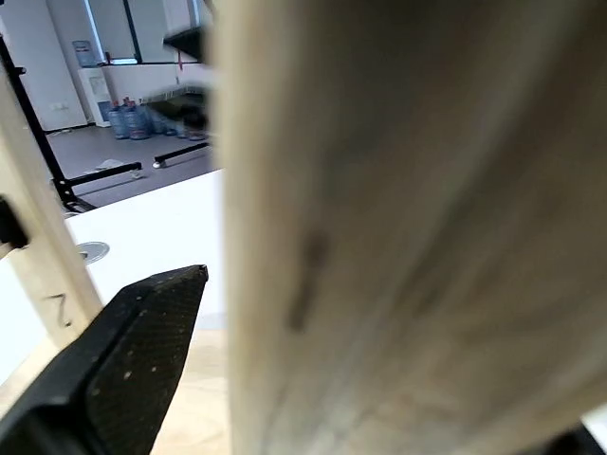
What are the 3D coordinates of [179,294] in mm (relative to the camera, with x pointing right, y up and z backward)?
(-34, -12, -79)

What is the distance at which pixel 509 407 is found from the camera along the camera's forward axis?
0.058 meters

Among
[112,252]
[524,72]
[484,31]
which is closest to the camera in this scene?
[484,31]

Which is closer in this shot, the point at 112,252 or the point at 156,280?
the point at 156,280

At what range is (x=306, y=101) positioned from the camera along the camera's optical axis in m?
0.046

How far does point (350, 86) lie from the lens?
4.7 cm

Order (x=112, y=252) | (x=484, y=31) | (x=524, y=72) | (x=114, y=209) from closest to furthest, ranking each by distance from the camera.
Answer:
1. (x=484, y=31)
2. (x=524, y=72)
3. (x=112, y=252)
4. (x=114, y=209)

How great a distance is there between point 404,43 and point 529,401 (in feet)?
0.229

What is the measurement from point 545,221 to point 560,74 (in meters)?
0.036

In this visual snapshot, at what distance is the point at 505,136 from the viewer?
0.261 feet

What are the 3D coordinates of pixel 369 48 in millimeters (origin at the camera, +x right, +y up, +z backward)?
(10, 29, -42)

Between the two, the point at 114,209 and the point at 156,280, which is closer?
the point at 156,280

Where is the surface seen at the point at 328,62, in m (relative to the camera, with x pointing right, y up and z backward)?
(0.004, 0.028, -0.043)

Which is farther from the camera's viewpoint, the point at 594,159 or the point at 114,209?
the point at 114,209

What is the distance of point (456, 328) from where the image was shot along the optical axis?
63 mm

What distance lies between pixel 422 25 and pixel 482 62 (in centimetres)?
2.7

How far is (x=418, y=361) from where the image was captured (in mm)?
67

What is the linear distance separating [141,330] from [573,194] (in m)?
0.110

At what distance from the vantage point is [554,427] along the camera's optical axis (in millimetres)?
51

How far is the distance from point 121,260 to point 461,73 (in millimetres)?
392

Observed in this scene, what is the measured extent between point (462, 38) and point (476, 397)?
0.067 m

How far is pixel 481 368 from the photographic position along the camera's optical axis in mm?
61

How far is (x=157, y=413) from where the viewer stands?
2.66 inches
